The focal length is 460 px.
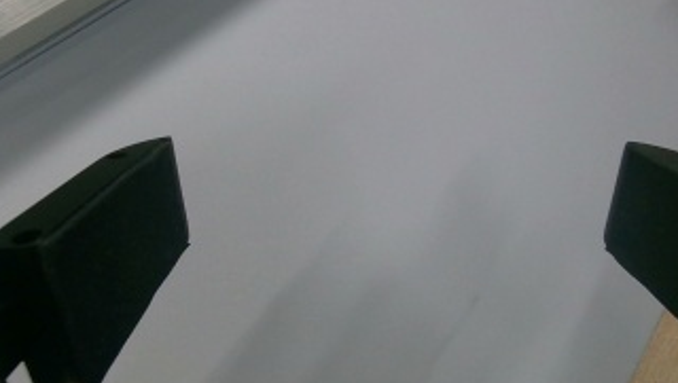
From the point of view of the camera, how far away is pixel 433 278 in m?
0.140

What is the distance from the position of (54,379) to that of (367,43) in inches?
6.33

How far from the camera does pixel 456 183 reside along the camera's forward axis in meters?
0.156

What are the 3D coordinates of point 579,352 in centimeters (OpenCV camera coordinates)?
(6.8, 4.5, 12.7)

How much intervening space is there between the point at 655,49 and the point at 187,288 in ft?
0.676

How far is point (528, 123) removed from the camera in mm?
168

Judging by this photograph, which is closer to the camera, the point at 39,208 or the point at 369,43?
the point at 39,208

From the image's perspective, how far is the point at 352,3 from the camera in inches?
8.09

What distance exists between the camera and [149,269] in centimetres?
8.6

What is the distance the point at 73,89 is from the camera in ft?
0.604

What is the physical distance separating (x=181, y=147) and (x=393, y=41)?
0.096 metres

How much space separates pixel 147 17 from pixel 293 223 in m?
0.123

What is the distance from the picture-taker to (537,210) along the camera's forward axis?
0.491 feet

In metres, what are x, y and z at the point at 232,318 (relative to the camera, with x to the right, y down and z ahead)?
(-0.031, 0.037, 0.137)

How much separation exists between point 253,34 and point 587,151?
0.142 m

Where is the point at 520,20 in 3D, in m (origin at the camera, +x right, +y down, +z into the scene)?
(0.081, -0.076, 0.196)

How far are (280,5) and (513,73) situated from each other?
10.7 centimetres

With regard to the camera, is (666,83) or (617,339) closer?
(617,339)

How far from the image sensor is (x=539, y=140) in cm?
16.4

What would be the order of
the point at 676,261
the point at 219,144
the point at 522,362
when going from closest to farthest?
1. the point at 676,261
2. the point at 522,362
3. the point at 219,144

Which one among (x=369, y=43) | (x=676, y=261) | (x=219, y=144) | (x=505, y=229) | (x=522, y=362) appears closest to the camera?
(x=676, y=261)

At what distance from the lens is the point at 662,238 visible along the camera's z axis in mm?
70

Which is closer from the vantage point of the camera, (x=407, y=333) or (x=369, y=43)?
(x=407, y=333)
